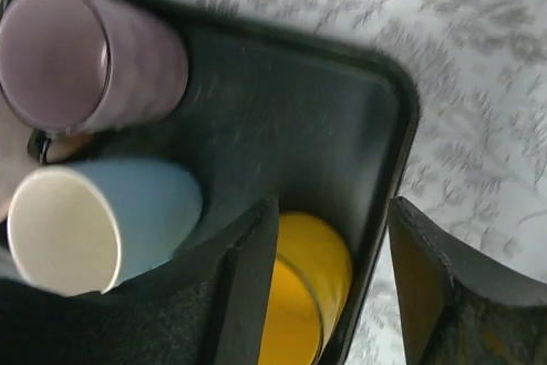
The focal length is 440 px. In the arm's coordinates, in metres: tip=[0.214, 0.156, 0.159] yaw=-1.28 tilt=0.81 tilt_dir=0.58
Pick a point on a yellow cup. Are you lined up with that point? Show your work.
Yellow cup: at (298, 301)
Going straight down, the gripper lands at: (393, 159)
Offset right in the image ~ -0.039 m
Offset up in the image ~ -0.069 m
Image right, in the arm's axes = (cos(yaw), sin(yaw)) = (cos(-1.28), sin(-1.28)) = (0.287, -0.958)
Image up, in the arm's axes = (-sin(yaw), cos(yaw)) = (0.958, 0.287)
Move = offset right * image right + offset up * image up = -0.039 * (0.287, -0.958) + (-0.069) * (0.958, 0.287) = (-0.077, 0.018) m
New position = tip + move = (0.214, 0.156) + (-0.077, 0.018) = (0.137, 0.174) m
Length of the move = sqrt((-0.077)**2 + 0.018**2) = 0.079 m
Lined up (within 0.02 m)? 0.079 >= 0.02, so no
